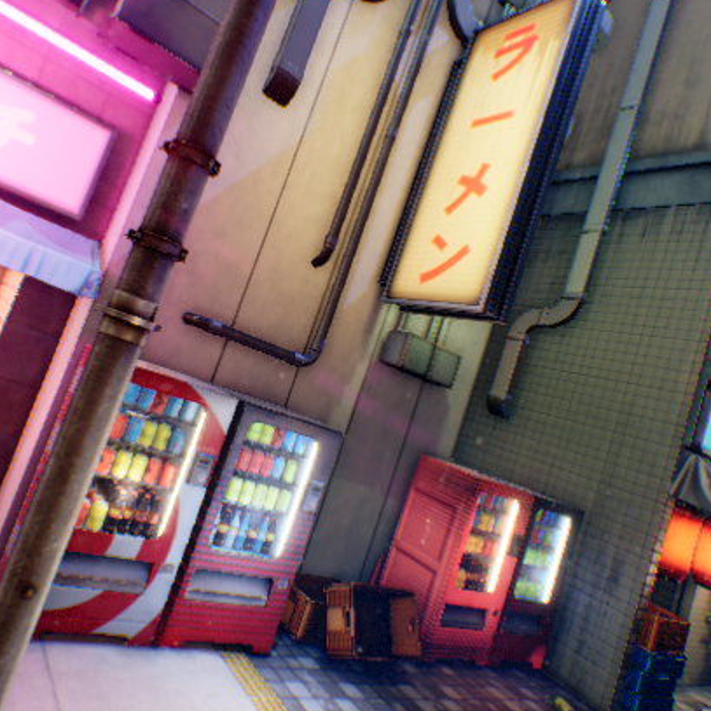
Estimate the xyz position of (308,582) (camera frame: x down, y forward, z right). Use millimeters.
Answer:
(2541, 6521, -585)

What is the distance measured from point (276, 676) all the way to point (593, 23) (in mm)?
6755

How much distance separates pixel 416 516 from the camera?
7.07 metres

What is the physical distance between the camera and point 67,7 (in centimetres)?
454

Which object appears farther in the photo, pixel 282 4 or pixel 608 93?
pixel 608 93

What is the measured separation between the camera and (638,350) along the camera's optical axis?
325 inches

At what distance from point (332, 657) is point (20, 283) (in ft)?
15.5

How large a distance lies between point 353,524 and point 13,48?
6.07m

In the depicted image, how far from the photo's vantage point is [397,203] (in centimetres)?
658

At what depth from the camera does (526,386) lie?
30.5 feet

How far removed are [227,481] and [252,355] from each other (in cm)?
147

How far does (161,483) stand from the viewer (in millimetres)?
4435

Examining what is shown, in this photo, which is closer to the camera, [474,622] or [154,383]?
[154,383]

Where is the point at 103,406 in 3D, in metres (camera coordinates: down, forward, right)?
(0.21, 2.26, -1.07)

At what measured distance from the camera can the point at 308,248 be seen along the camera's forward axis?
19.4 feet

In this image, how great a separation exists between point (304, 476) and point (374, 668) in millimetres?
2212

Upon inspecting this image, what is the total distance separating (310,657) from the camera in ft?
18.1

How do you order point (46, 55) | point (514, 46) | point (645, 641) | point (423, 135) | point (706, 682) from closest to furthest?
point (46, 55), point (514, 46), point (423, 135), point (645, 641), point (706, 682)

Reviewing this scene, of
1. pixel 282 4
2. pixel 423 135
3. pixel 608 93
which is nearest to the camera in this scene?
pixel 282 4

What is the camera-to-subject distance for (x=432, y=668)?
652 cm

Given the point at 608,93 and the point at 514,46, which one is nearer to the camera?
the point at 514,46

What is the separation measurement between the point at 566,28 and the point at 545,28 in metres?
0.29

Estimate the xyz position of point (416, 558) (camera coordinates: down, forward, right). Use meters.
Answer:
(2.33, 6.90, 0.65)
